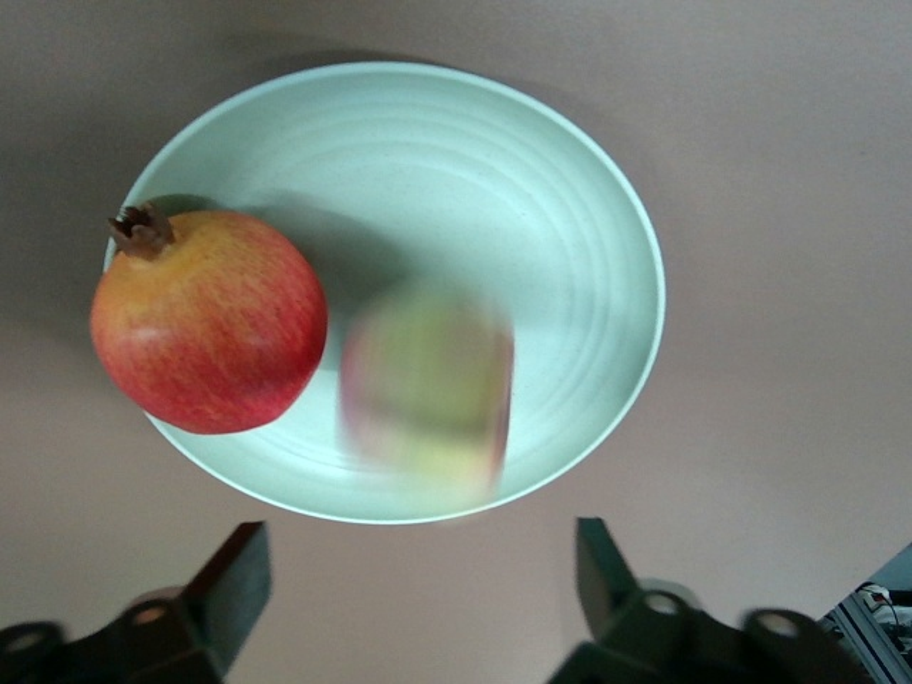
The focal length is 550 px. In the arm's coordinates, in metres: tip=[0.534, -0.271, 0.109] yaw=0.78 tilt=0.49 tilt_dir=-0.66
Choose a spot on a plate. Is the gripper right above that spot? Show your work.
Plate: at (396, 170)
Where the gripper would land: (418, 411)
Error right in the picture ~ -0.003 m
Error up in the picture ~ 0.080 m
Picture right, in the arm's axes = (cos(yaw), sin(yaw)) = (cos(0.78), sin(0.78)) = (0.711, 0.703)
Picture up, in the arm's axes = (-sin(yaw), cos(yaw)) = (-0.703, 0.711)
Move = error right * picture right + error up * picture up = -0.003 * (0.711, 0.703) + 0.080 * (-0.703, 0.711) = (-0.058, 0.055) m
Goal = tip + move = (0.534, -0.271) + (-0.058, 0.055) = (0.476, -0.216) m
Distance to move = sqrt((-0.058)**2 + 0.055**2) = 0.080 m
Lined up (within 0.02 m)? 0.080 >= 0.02, so no
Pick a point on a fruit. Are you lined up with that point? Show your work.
Fruit: at (210, 314)
Where the gripper would land: (418, 411)
Error right in the picture ~ -0.065 m
Error up in the picture ~ 0.051 m
Picture right, in the arm's axes = (cos(yaw), sin(yaw)) = (cos(0.78), sin(0.78)) = (0.711, 0.703)
Picture up, in the arm's axes = (-sin(yaw), cos(yaw)) = (-0.703, 0.711)
Move = error right * picture right + error up * picture up = -0.065 * (0.711, 0.703) + 0.051 * (-0.703, 0.711) = (-0.082, -0.009) m
Goal = tip + move = (0.534, -0.271) + (-0.082, -0.009) = (0.452, -0.280) m
Distance to move = sqrt((-0.082)**2 + (-0.009)**2) = 0.082 m
Lined up (within 0.02 m)? 0.082 >= 0.02, so no
